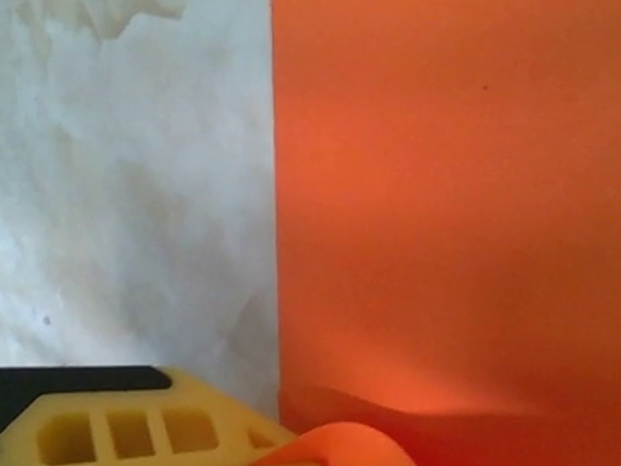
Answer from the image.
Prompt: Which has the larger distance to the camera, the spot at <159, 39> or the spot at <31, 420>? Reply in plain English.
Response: My answer is the spot at <159, 39>.

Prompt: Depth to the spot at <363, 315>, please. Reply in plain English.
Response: It's roughly 12.4 centimeters from the lens.

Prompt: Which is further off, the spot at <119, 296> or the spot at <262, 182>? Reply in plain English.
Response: That would be the spot at <119, 296>.

